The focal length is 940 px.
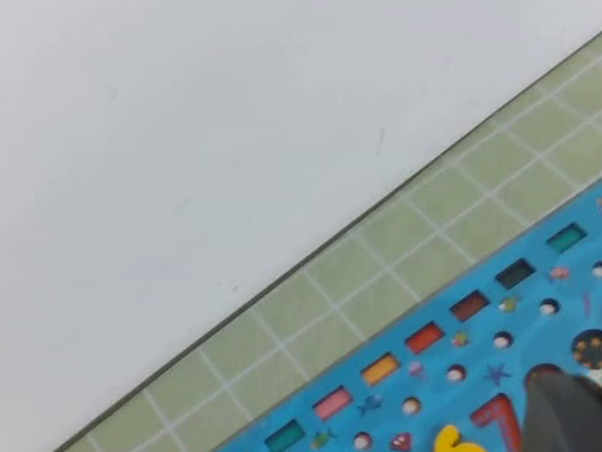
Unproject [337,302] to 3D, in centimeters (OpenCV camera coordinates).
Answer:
(2.7, 5.7, 71.2)

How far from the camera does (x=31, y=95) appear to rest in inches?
18.62

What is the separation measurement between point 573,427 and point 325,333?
60.1cm

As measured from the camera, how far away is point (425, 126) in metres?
0.729

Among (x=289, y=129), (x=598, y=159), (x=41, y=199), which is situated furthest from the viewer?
(x=598, y=159)

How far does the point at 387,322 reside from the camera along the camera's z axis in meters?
0.693

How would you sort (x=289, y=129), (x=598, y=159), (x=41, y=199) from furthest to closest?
(x=598, y=159) > (x=289, y=129) > (x=41, y=199)

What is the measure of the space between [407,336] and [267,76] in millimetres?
218

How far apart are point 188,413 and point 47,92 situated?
0.290 m

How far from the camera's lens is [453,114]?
2.441 feet

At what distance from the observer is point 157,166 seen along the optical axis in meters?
0.565

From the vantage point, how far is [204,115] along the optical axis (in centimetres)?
56.5

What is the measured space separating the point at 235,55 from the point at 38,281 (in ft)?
0.590

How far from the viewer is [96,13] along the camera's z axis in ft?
1.534

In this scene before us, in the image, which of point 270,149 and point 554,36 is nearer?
point 270,149

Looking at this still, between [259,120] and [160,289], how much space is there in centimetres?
13.7

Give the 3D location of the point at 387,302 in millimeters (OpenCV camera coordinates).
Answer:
(63, 56, 704)

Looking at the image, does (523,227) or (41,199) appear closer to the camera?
(41,199)

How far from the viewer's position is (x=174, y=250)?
62.3 centimetres

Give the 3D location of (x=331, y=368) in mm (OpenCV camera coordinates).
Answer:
(21, 101, 675)

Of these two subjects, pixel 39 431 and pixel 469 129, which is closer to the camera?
pixel 39 431

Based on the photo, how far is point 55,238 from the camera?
546 millimetres

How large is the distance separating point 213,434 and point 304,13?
29.8 cm
